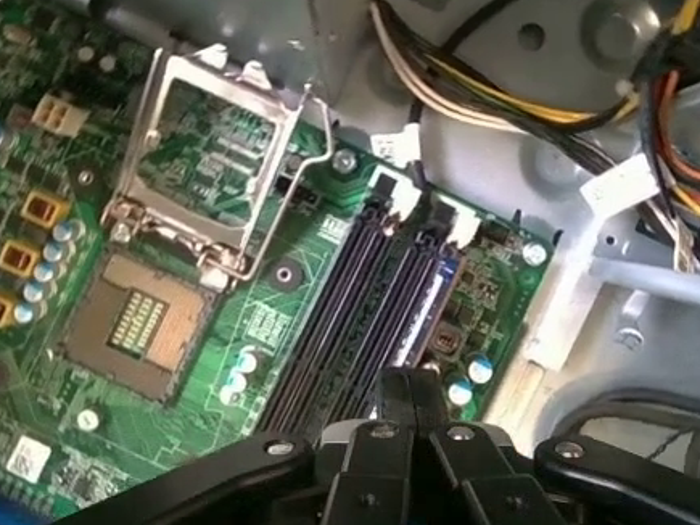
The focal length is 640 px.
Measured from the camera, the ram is 210 millimetres away.
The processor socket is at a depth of 216 millimetres.
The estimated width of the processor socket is 40 millimetres.
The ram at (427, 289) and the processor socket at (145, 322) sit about 96 millimetres from each other.
